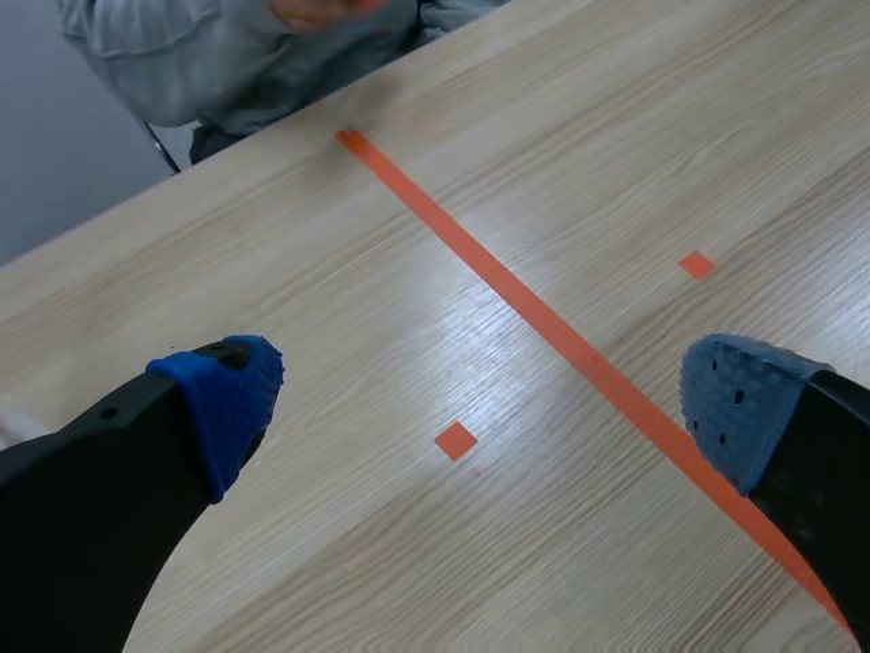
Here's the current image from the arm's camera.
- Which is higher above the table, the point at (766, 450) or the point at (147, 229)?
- The point at (766, 450).
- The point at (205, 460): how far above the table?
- About 234 mm.
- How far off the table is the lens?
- About 317 mm.
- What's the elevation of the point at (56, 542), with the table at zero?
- About 257 mm.
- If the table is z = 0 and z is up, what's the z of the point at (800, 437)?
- About 233 mm.
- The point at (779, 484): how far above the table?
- About 225 mm.
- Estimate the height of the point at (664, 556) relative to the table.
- About 0 mm.
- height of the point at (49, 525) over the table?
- About 259 mm.
